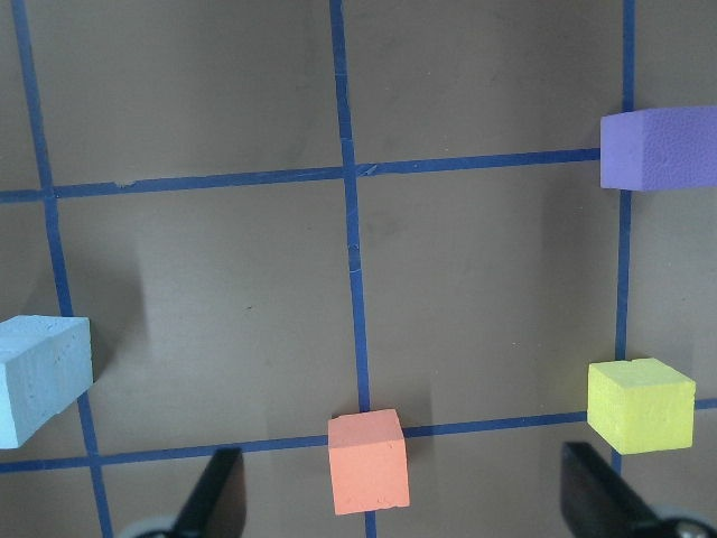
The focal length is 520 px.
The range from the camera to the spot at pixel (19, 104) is 41 cm.
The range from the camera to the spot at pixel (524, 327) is 47 cm.
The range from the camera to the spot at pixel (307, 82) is 42 cm.
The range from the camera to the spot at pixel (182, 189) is 43 cm.
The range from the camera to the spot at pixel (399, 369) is 47 cm.
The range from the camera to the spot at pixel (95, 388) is 45 cm.
